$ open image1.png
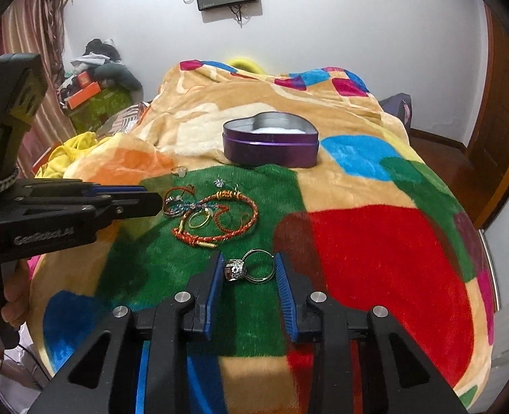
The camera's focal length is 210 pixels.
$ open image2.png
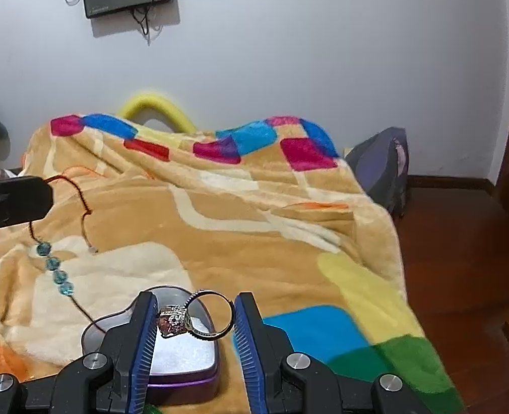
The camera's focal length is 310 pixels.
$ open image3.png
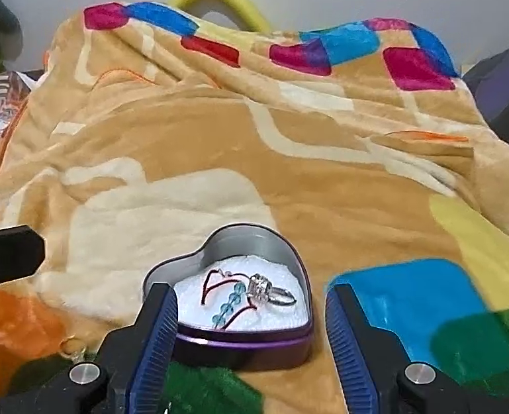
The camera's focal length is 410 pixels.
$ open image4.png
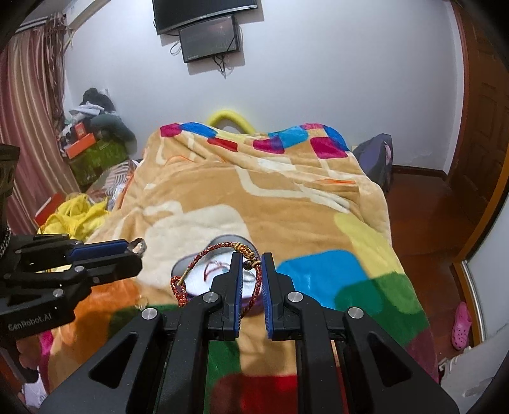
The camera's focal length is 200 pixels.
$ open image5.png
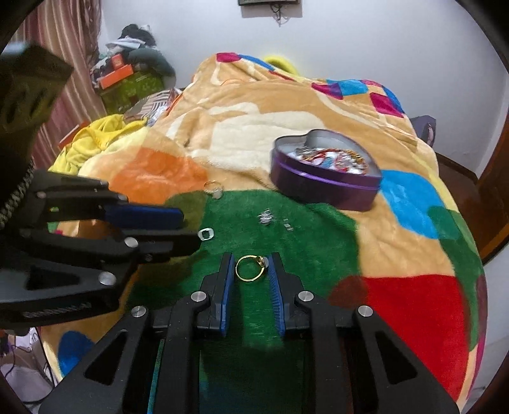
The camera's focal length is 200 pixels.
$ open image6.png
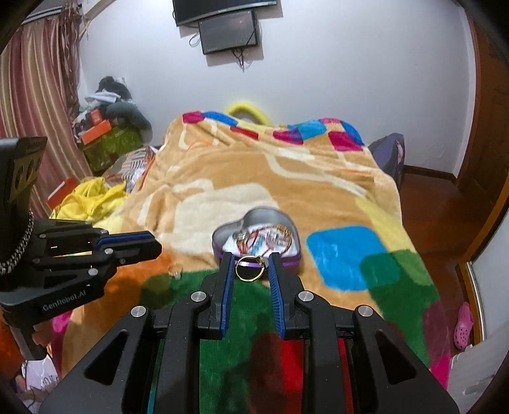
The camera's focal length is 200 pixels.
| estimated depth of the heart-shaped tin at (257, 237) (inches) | 9.3 |
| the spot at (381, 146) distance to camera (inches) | 43.4 |
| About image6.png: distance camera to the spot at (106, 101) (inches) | 46.5 |
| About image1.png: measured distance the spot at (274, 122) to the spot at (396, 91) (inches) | 60.7 |
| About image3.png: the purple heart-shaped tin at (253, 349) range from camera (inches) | 8.2 |
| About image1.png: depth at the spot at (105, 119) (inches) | 48.5 |
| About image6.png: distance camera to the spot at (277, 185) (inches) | 13.5 |
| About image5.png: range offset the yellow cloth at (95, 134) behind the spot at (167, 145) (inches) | 10.2 |
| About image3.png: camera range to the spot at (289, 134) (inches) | 15.5 |
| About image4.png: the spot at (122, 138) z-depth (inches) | 57.2 |
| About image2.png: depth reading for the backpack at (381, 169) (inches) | 50.7 |
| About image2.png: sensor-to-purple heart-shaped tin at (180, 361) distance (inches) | 7.4 |
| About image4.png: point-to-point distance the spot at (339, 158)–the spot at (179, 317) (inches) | 24.5 |
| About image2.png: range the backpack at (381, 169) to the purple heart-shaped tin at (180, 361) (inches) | 50.7 |
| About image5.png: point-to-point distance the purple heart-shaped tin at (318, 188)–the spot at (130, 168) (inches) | 7.0 |
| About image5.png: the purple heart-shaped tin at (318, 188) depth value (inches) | 5.8 |
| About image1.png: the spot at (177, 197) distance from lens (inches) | 7.2 |
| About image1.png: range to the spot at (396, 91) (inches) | 43.5 |
